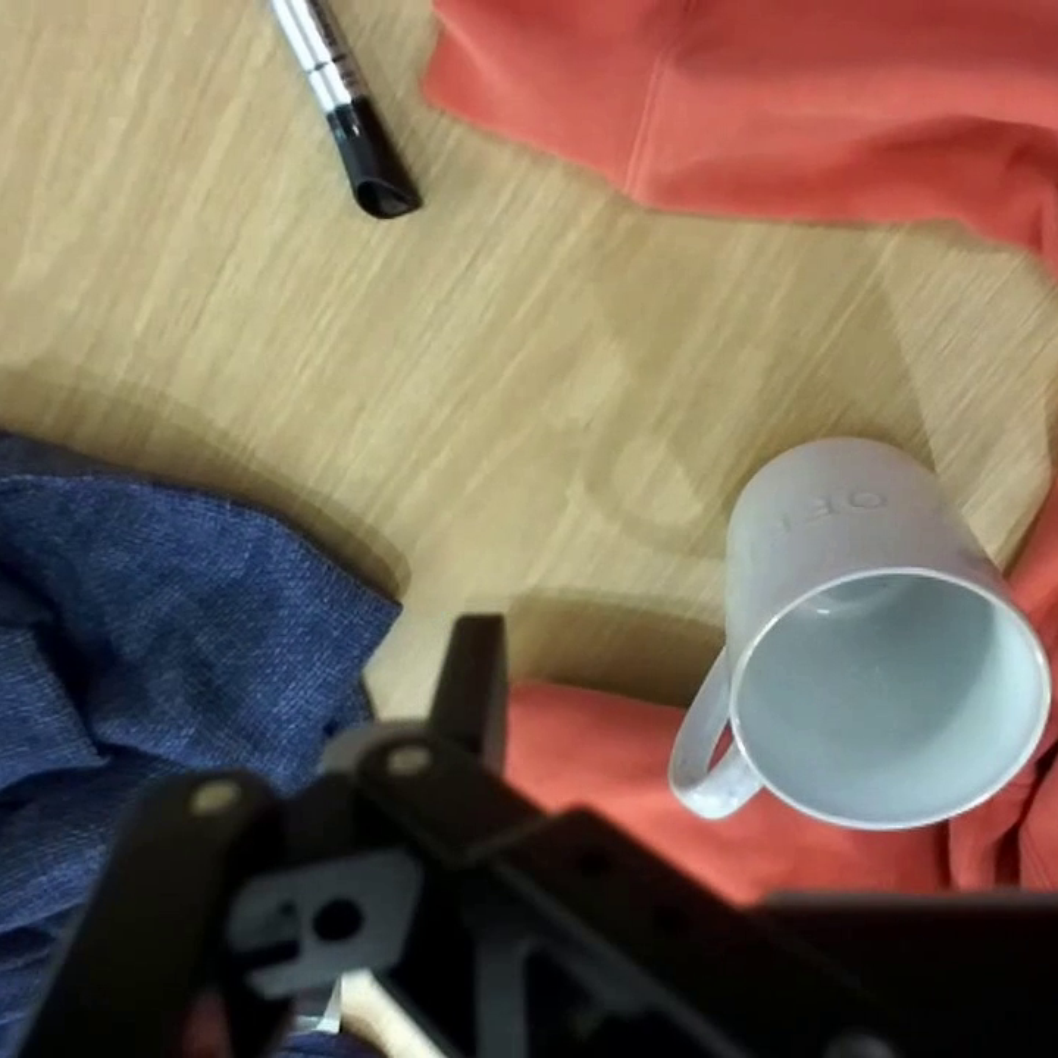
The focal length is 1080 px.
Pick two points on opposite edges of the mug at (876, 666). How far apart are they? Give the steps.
True span ≈ 12.0 cm
Edge pixels: (837, 825), (926, 469)
Span in pixels = sqrt((926 - 837)^2 + (825 - 469)^2) = 367 px
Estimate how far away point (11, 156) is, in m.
0.383
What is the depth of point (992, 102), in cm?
31.7
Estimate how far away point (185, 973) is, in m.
0.084
